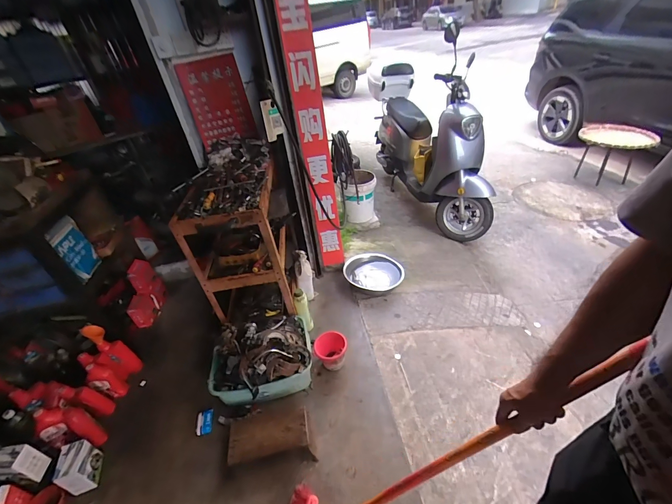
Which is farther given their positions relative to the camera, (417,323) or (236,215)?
(417,323)

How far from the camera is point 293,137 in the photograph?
57.47 inches

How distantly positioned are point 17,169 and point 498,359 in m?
2.39

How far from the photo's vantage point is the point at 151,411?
158.8cm

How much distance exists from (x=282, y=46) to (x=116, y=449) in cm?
186.9

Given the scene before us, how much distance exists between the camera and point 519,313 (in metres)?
1.99

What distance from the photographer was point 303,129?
159.7 cm

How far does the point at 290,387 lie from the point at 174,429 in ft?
1.69

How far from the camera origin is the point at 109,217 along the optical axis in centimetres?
193.0

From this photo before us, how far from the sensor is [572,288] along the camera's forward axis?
7.672 ft

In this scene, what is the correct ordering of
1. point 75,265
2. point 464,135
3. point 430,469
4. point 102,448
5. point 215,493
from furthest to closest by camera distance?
point 464,135, point 75,265, point 102,448, point 215,493, point 430,469

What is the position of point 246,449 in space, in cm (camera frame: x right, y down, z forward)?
(-32.5, 72.0, 115.4)

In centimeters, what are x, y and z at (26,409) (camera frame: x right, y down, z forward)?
(-135.4, 68.9, 138.6)

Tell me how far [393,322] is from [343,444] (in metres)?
0.69

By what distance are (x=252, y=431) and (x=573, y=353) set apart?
3.781ft

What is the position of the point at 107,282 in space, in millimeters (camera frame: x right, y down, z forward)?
(-1494, 201, 2074)

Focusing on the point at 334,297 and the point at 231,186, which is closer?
the point at 231,186

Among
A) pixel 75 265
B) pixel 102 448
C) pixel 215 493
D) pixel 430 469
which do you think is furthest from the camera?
pixel 75 265

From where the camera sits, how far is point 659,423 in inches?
11.16

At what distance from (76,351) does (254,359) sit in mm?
1256

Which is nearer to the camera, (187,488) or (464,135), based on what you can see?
(187,488)

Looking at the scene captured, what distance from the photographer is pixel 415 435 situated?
1256 mm

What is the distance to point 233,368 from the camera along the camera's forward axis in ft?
4.34
